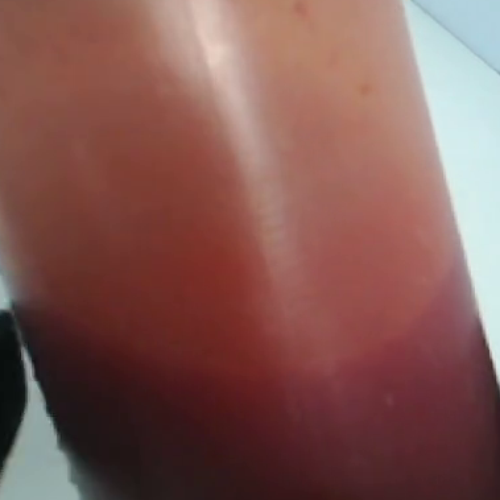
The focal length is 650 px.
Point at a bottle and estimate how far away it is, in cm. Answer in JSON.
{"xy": [194, 140], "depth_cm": 7.2}
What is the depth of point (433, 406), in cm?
8.2
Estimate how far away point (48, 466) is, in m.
0.239
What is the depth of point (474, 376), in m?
0.088
